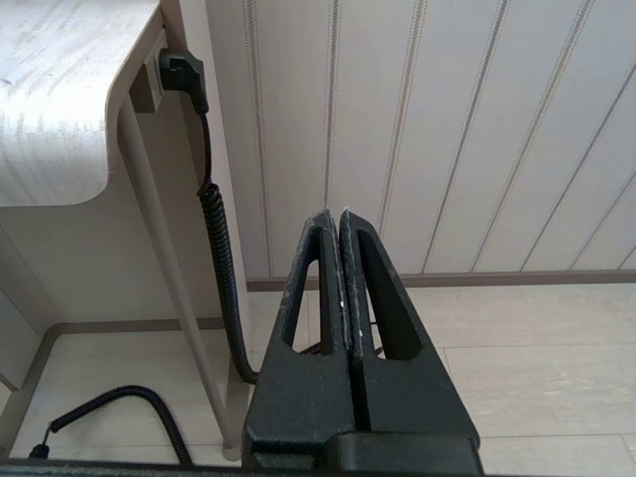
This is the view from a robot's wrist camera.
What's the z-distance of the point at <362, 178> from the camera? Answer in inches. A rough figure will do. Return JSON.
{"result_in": 37}

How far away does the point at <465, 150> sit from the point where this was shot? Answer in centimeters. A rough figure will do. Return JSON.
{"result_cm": 91}

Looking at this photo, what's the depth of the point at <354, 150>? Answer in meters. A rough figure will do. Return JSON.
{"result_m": 0.89}

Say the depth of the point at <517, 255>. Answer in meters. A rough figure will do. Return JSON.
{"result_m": 1.19}

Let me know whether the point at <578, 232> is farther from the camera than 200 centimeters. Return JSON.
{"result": false}

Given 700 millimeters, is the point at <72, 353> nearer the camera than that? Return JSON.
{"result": false}

